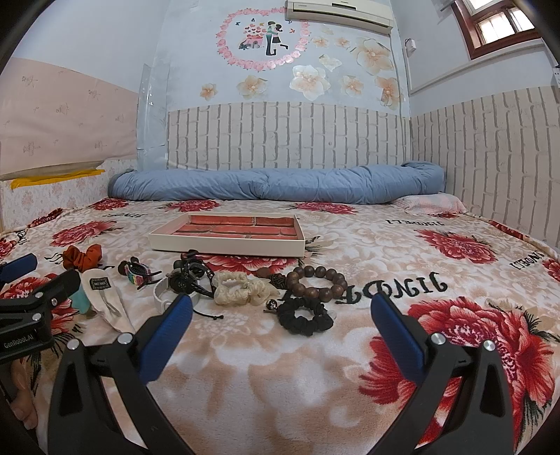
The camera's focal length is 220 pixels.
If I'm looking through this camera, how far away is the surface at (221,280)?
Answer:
0.273 meters.
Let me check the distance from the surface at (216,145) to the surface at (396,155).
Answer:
1.307 meters.
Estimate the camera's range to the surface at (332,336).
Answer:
0.202 meters.
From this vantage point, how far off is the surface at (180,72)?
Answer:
1.199 meters.
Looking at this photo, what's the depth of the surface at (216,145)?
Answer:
1.380 meters.
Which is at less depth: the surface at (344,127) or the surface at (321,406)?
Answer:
The surface at (321,406).
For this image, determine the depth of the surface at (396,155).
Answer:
1.376 meters.
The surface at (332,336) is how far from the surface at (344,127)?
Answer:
1.454 meters.
